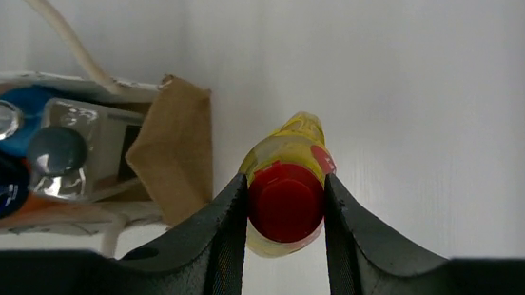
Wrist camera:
**Question:** Measure the width of the red cap at x=286, y=192 from the image.
**Answer:** 26 mm

**Question:** What's the 3D distance the blue-capped bottle at x=17, y=108 to the red cap at x=286, y=192?
**Answer:** 252 mm

**Question:** If I'm looking through this camera, how far away is the red cap at x=286, y=192?
**Answer:** 129 mm

